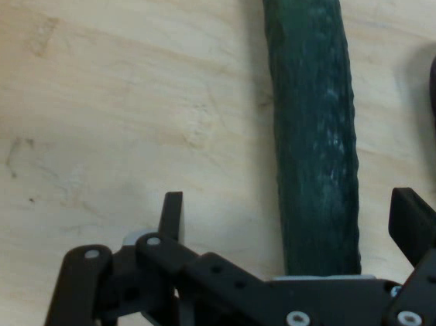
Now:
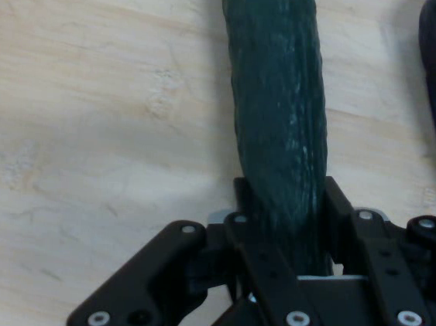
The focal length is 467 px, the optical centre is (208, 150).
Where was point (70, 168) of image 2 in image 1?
[115, 189]
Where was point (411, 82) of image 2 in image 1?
[421, 125]
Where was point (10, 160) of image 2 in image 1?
[62, 180]
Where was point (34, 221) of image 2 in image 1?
[81, 235]
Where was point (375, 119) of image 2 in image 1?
[389, 157]
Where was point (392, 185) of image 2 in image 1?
hidden
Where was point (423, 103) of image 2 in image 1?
[431, 145]
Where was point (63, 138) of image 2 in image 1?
[109, 162]
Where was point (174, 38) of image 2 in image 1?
[211, 77]
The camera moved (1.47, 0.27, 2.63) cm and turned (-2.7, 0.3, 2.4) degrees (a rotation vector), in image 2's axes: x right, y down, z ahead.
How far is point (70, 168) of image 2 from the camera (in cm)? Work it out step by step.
Same point in image 1: (115, 189)
Lens distortion: small
Corrected for the turn = (115, 189) rotated by (2.7, -0.3, -2.4) degrees = (114, 171)
Parallax in x = 114 - 70 = 44 px
Pixels from centre = 114 - 208 = -94 px
Depth = (focal length * move right - pixels from centre * move ahead) / parallax = (467 * 1.47 - (-94) * 2.63) / 44 = (686.49 - (-247.22)) / 44 = 933.71 / 44 = 21.2 cm
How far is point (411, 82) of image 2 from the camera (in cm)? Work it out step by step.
Same point in image 1: (421, 125)
Lens distortion: small
Corrected for the turn = (421, 125) rotated by (2.7, -0.3, -2.4) degrees = (417, 94)
Parallax in y = 94 - 82 = 12 px
Pixels from centre = 94 - 150 = -56 px
Depth = (focal length * move down - pixels from centre * move ahead) / parallax = (467 * 0.27 - (-56) * 2.63) / 12 = (126.09 - (-147.28)) / 12 = 273.37 / 12 = 22.8 cm
